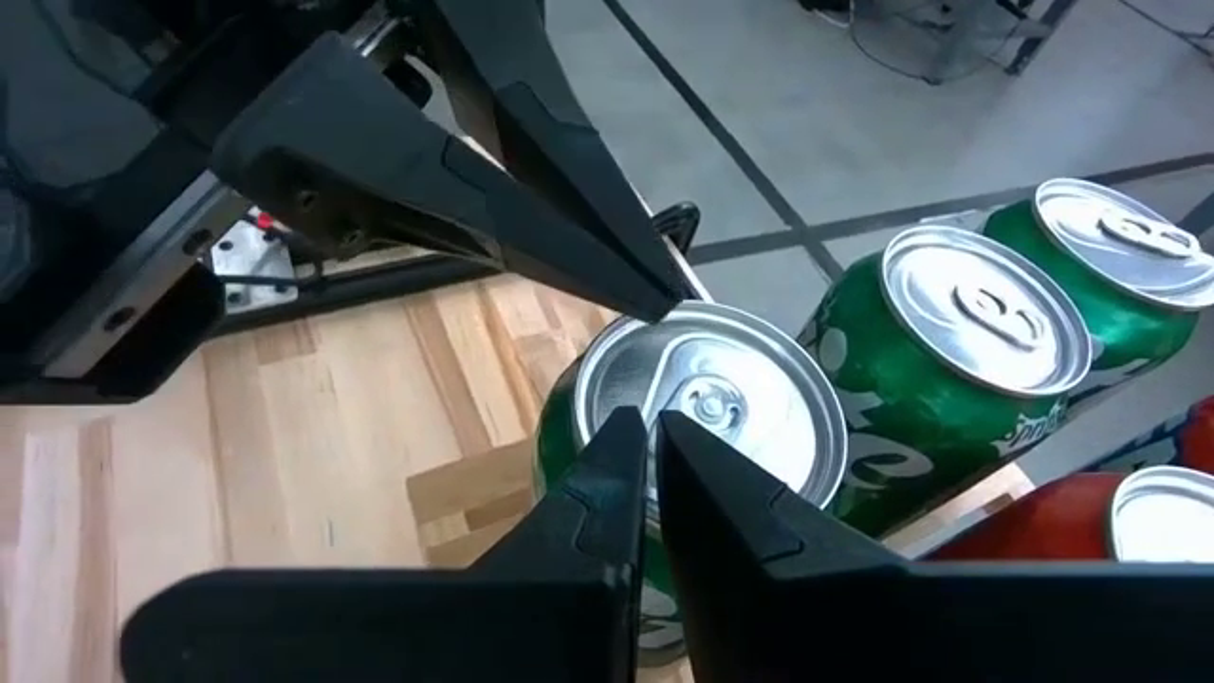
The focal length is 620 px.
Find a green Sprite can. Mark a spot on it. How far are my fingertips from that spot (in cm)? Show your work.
Where the fingertips would meet: at (661, 441), depth ≈ 10.9 cm
Green Sprite can: at (941, 334), depth ≈ 14.5 cm
Ahead = object depth − fingertip depth = 14.5 − 10.9 = 3.6 cm
Right of the fingertips ≈ 7.0 cm
Down from the fingertips ≈ -1.9 cm
Total distance = √(ahead² + right² + down²) = √(3.6² + 7.0² + (-1.9)²) = 8.1 cm
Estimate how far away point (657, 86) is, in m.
2.328
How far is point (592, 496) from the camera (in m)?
0.073
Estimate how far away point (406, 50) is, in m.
0.128
